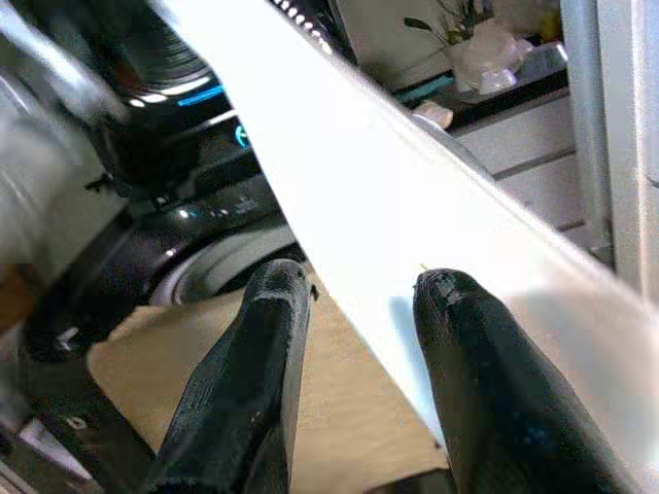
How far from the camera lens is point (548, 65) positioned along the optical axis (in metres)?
0.97

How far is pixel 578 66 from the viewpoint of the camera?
0.32 meters

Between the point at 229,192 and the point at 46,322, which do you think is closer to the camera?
the point at 46,322

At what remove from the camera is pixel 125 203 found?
83.3 centimetres

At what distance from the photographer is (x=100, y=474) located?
0.55 metres

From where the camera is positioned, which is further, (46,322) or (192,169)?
(192,169)

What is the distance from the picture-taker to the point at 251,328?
6.9 cm

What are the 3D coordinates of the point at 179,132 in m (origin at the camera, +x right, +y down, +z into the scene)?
(-0.270, -0.208, 0.765)

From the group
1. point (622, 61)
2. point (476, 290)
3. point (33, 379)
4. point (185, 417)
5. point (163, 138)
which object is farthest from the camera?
point (163, 138)

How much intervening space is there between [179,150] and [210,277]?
0.26 metres

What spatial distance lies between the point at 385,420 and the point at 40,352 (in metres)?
0.42

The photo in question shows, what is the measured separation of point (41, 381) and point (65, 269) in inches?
7.52

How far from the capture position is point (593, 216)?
0.37 meters

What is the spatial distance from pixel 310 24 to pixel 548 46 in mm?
694

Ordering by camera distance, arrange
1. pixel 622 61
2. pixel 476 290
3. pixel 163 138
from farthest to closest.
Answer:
pixel 163 138 > pixel 622 61 > pixel 476 290

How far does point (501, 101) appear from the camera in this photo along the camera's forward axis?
0.96 m

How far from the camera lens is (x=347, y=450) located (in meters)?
0.49

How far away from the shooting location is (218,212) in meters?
0.82

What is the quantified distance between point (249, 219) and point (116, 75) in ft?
1.15

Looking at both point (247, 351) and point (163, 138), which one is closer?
point (247, 351)

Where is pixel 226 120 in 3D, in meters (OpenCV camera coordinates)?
(-0.181, -0.225, 0.753)

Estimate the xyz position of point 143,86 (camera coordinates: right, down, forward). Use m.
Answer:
(-0.326, -0.283, 0.739)

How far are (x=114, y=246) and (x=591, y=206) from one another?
0.72 metres
